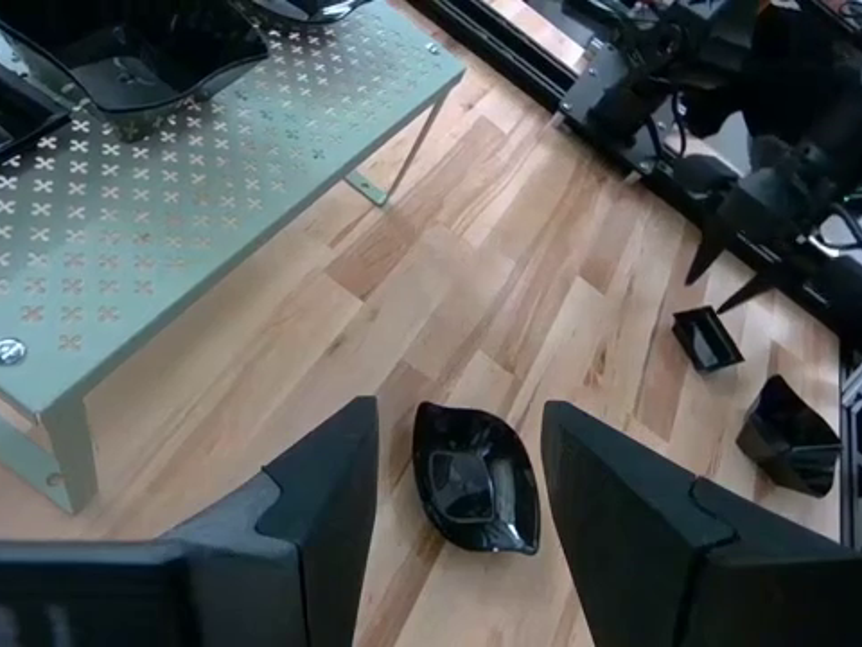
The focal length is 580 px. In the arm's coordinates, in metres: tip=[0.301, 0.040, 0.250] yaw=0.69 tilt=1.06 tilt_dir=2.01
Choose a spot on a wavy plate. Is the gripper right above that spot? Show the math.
Wavy plate: at (480, 477)
Spot straight below the gripper: (233, 645)
Gap right in the image ≈ 0.129 m
Gap up in the image ≈ 0.100 m
Image right, in the arm's axes = (cos(yaw), sin(yaw)) = (cos(0.69), sin(0.69)) = (0.771, 0.637)
Image up, in the arm's axes = (-sin(yaw), cos(yaw)) = (-0.637, 0.771)
Move = gap right * image right + gap up * image up = 0.129 * (0.771, 0.637) + 0.100 * (-0.637, 0.771) = (0.036, 0.159) m
New position = tip + move = (0.301, 0.040) + (0.036, 0.159) = (0.337, 0.199) m
Length of the move = sqrt(0.036^2 + 0.159^2) = 0.163 m
Lined up (within 0.02 m)? 0.163 >= 0.02, so no
